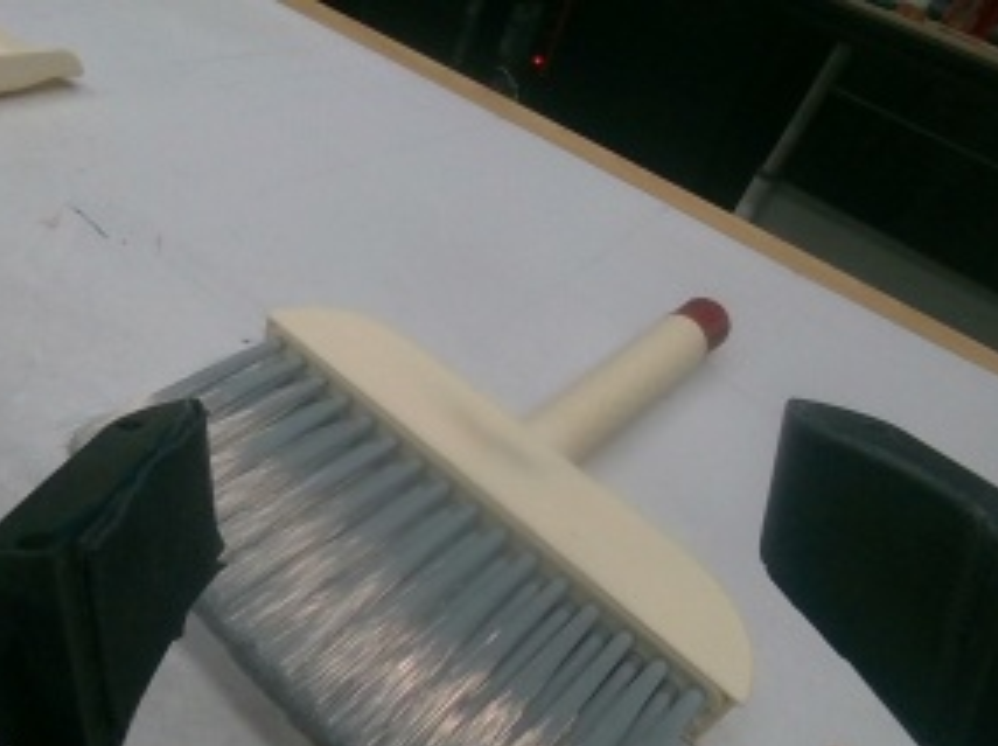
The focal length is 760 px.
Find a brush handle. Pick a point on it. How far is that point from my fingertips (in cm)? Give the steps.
Where the fingertips would meet: pixel (489, 464), depth ≈ 11.2 cm
Brush handle: pixel (576, 422), depth ≈ 23.6 cm
Ahead = object depth - fingertip depth = 23.6 - 11.2 = 12.4 cm
Right of the fingertips ≈ 3.6 cm
Down from the fingertips ≈ -0.6 cm
Straight-line distance = √(ahead² + right² + down²) = √(12.4² + 3.6² + (-0.6)²) = 12.9 cm
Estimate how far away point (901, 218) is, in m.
1.488
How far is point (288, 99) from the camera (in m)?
0.407
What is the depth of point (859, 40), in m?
0.986
